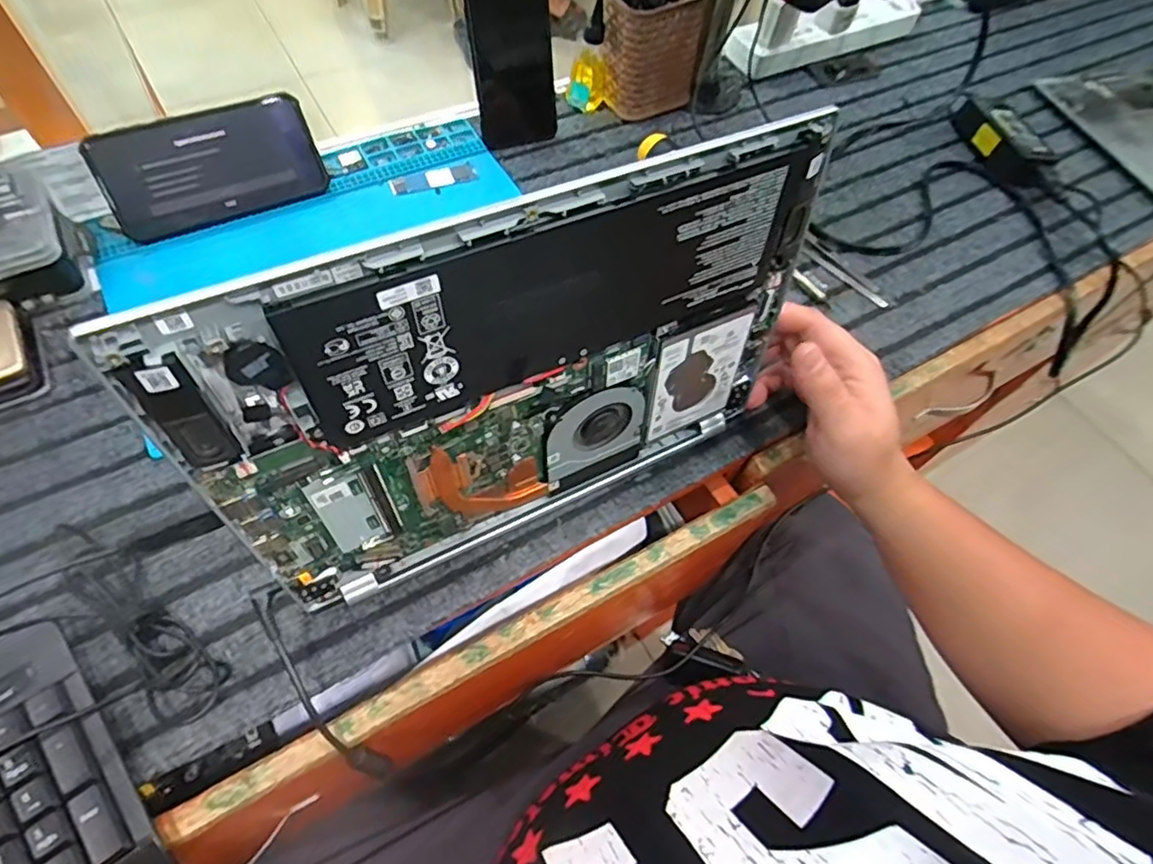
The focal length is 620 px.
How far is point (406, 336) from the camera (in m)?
0.320
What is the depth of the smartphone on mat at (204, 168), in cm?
50.3
